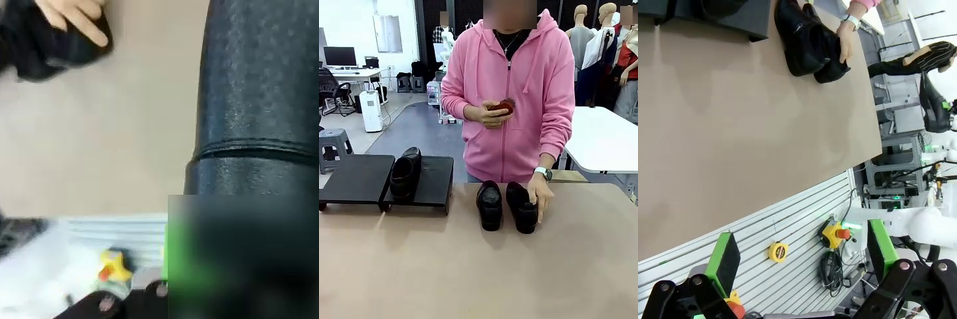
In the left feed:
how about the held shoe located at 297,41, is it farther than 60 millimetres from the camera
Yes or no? yes
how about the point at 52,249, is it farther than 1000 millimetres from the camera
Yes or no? yes
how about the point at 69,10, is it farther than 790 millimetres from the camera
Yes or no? no
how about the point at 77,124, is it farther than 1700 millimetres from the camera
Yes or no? no
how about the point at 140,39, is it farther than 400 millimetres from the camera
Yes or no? yes
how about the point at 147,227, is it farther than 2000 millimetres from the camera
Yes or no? no
